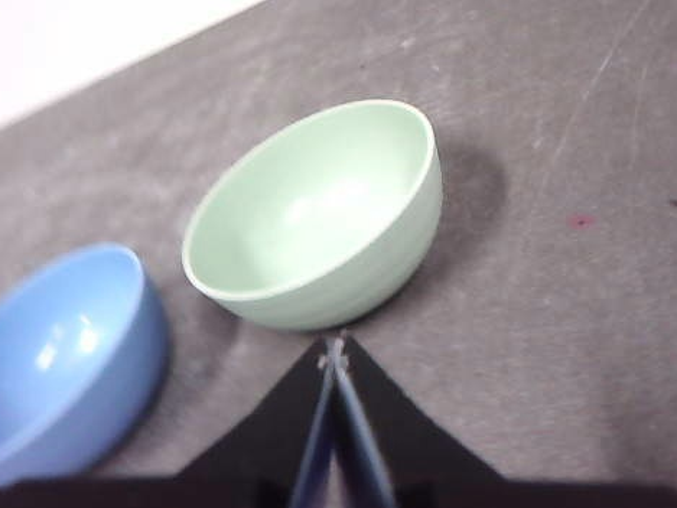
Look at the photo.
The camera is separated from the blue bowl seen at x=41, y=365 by 39.0 cm.
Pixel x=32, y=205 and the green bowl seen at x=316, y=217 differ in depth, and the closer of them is the green bowl seen at x=316, y=217.
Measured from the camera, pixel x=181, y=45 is 80.4 cm away.
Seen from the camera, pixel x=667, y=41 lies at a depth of 35.1 cm.
